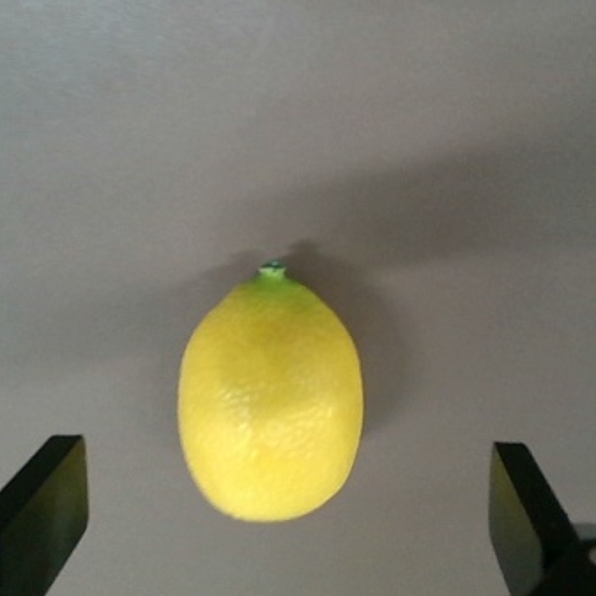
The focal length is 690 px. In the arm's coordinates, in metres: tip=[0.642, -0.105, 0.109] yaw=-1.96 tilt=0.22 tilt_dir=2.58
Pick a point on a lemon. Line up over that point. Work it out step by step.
Lemon: at (271, 397)
Going straight down, the gripper lands at: (302, 384)
Offset right in the image ≈ -0.009 m
Offset up in the image ≈ -0.002 m
Image right, in the arm's axes = (cos(yaw), sin(yaw)) = (cos(-1.96), sin(-1.96)) = (-0.379, -0.925)
Image up, in the arm's axes = (-sin(yaw), cos(yaw)) = (0.925, -0.379)
Move = offset right × image right + offset up × image up = -0.009 × (-0.379, -0.925) + (-0.002) × (0.925, -0.379) = (0.002, 0.009) m
New position = tip + move = (0.642, -0.105) + (0.002, 0.009) = (0.644, -0.096) m
Distance to move = √(0.002² + 0.009²) = 0.009 m
Already lined up (within 0.02 m)? 0.009 < 0.02, so yes
